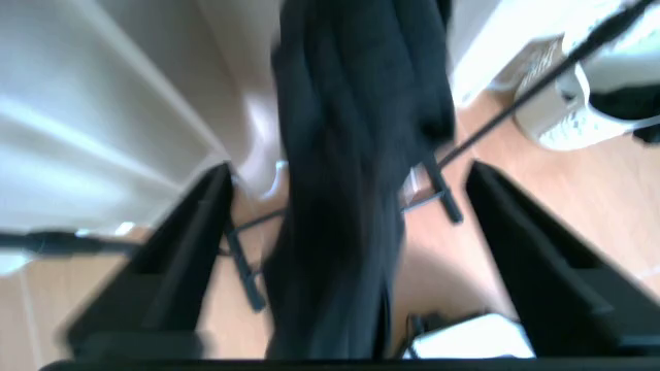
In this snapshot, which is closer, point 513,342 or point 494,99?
point 513,342

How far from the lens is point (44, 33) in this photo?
38.5 centimetres

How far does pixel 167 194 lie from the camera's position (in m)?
1.101

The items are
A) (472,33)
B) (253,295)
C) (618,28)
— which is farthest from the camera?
(253,295)

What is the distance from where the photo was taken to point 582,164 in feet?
4.057

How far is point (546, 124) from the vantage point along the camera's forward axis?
44.05 inches

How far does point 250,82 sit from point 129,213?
0.611 metres

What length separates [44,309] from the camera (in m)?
1.171

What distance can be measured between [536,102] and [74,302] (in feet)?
5.696

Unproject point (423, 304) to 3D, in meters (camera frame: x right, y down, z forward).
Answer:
(0.323, 0.398, 1.135)

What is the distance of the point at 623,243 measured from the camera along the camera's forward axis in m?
1.171

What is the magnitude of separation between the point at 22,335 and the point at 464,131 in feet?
5.667

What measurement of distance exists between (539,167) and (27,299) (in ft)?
6.249

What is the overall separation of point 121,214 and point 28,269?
0.563 metres

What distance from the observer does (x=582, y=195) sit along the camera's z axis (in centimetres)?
121.1

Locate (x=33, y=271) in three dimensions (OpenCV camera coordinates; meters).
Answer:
(-1.059, 0.305, 1.200)

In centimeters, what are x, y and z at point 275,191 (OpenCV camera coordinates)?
(-19.1, 1.6, 124.3)

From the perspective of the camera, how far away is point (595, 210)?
1197 mm

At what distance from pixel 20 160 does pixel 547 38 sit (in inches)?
52.66

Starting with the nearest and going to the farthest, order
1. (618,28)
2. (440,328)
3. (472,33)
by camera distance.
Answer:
(618,28) < (472,33) < (440,328)

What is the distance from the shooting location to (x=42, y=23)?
1.223 ft

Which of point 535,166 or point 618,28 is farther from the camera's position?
point 535,166

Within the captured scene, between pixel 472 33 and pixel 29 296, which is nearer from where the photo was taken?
pixel 472 33
